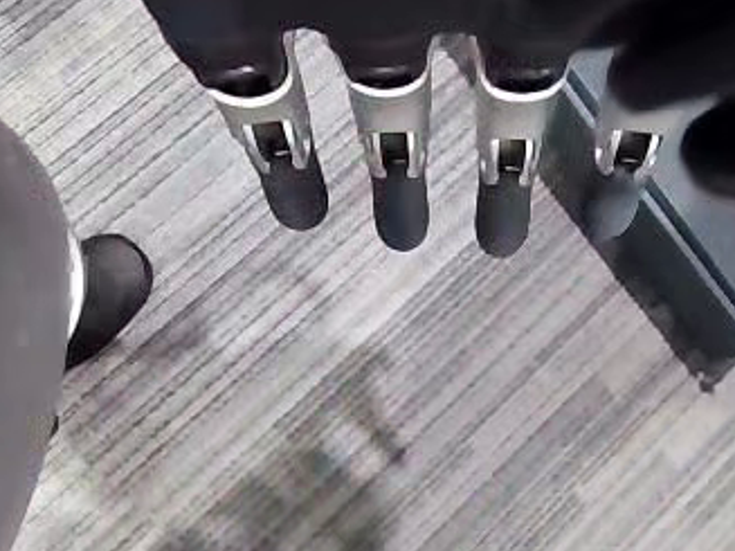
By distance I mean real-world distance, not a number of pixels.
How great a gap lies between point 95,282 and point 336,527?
0.872 ft

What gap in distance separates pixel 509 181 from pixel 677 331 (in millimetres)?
550

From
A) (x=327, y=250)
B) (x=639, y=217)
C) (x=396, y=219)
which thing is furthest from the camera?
(x=327, y=250)

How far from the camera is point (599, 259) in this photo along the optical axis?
632 millimetres

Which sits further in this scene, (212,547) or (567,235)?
(567,235)

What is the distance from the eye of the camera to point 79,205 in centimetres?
57.9

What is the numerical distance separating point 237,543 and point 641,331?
16.29 inches

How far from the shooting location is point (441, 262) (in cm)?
61.2

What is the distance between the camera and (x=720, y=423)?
0.624m

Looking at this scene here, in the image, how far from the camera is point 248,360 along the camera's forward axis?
0.580 m

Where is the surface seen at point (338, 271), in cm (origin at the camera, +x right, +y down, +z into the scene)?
(-2.3, -0.2, 59.8)

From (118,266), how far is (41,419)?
38.2 cm

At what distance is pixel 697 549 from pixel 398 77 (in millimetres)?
649

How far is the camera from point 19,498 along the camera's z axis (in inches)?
7.10

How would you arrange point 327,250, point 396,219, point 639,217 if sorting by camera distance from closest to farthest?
point 396,219, point 639,217, point 327,250

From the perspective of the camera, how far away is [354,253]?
0.602m

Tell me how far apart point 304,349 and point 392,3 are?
0.513 m

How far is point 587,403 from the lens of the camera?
612 mm

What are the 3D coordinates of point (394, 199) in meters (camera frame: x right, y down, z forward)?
(0.007, -0.017, 0.161)

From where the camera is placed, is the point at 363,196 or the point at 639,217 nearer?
the point at 639,217

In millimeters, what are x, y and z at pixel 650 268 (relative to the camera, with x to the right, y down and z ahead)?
(255, -9, 597)

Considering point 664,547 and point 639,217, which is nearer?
point 639,217

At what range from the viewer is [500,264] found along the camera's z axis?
2.032 feet
